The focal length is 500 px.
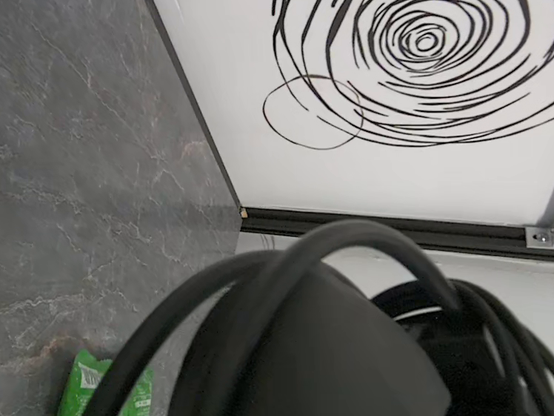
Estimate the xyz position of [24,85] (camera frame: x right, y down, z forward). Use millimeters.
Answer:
(-163, -74, 293)

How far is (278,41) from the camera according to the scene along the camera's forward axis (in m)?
0.53

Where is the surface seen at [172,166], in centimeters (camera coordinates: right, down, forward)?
(-11.4, -4.0, 51.0)

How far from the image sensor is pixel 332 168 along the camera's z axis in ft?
2.27

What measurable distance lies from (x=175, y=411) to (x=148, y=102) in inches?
16.07

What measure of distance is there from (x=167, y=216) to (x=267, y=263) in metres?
0.43

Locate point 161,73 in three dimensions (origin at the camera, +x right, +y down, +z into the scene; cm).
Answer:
(-11.7, -12.4, 47.6)

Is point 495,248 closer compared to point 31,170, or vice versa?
point 31,170

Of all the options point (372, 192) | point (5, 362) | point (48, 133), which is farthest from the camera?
point (372, 192)

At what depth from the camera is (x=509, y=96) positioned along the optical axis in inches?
21.77

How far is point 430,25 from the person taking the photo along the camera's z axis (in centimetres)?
49.7

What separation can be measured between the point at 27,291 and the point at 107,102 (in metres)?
0.16

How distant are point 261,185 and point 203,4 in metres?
0.31

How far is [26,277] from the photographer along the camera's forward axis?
0.30 metres

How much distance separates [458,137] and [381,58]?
0.14m

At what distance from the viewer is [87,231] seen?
37.0cm

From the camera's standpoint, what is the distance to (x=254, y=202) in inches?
31.04

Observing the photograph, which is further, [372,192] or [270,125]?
[372,192]

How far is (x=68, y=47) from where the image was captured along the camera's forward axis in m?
0.34

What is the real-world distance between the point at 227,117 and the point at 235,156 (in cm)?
8.0

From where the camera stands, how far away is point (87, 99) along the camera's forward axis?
14.20 inches

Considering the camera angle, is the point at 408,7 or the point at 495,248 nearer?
the point at 408,7

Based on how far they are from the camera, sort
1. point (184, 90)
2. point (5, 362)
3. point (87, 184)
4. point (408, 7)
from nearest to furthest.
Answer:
point (5, 362), point (87, 184), point (408, 7), point (184, 90)
